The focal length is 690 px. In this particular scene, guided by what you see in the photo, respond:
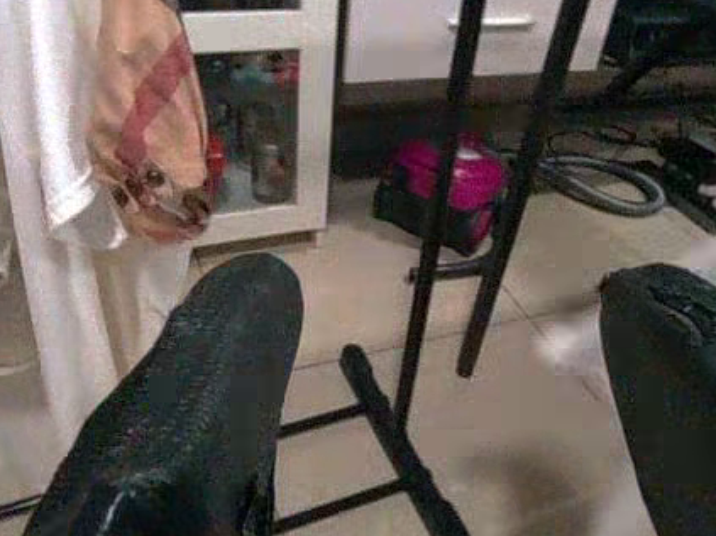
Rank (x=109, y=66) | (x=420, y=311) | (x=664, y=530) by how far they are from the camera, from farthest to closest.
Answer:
(x=420, y=311), (x=109, y=66), (x=664, y=530)

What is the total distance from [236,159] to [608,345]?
46.54 inches

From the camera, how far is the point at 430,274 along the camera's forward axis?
829 mm

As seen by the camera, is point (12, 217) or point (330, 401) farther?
point (330, 401)

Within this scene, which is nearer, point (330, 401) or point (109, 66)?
point (109, 66)

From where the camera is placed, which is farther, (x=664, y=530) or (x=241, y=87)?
(x=241, y=87)

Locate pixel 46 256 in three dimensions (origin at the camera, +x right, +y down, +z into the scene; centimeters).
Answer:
(-20.5, -0.8, 47.0)

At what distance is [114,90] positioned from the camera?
412 mm

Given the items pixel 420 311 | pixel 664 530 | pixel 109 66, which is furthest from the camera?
pixel 420 311

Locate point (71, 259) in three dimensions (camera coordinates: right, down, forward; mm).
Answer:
(-193, -6, 480)

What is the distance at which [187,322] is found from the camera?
0.256 feet

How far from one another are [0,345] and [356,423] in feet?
1.883

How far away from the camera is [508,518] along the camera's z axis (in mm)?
932

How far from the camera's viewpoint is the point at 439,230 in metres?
0.793

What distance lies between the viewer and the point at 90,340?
0.528 m

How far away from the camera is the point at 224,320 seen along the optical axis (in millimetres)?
78

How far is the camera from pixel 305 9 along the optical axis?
1.059 metres

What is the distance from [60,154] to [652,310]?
0.384m

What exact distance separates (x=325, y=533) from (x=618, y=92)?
0.691m

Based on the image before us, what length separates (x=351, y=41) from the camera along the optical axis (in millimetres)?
1143

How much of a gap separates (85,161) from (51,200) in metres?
0.030

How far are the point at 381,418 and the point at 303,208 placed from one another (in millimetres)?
460

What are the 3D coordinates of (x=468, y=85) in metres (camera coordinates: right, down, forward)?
(0.113, -0.188, 0.697)
